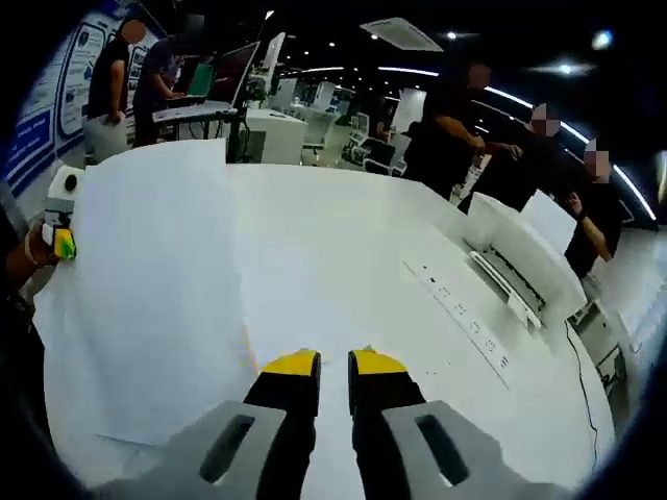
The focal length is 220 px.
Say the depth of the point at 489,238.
around 48.1cm

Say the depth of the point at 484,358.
around 23.7cm

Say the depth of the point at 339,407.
around 16.0cm

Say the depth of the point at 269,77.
around 233.8cm

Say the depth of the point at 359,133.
around 328.7cm

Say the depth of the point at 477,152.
around 99.7cm

